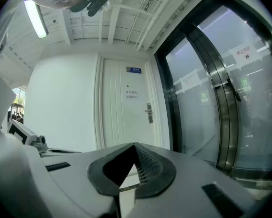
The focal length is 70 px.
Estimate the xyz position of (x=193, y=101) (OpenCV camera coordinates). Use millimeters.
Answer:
(865, -113, 925)

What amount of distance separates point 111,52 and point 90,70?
55.4 cm

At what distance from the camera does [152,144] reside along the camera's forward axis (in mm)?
1131

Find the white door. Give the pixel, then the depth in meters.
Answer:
(123,105), 1.065 meters

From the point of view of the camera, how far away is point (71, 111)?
2.410ft

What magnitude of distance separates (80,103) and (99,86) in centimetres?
36.2

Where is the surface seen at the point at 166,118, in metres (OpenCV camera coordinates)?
(0.562, 0.178, 1.271)

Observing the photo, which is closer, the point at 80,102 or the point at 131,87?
the point at 80,102

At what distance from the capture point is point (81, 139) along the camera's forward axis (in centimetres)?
73.6

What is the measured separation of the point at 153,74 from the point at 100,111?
117.5cm

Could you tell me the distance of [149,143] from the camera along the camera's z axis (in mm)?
1118

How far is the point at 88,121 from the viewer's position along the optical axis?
807mm

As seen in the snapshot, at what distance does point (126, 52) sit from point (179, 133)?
72.39 inches

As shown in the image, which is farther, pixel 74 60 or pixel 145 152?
pixel 74 60

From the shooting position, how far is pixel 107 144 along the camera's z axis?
35.28 inches

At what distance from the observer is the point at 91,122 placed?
822mm

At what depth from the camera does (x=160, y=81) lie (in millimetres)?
1379

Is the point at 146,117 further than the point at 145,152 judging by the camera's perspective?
Yes
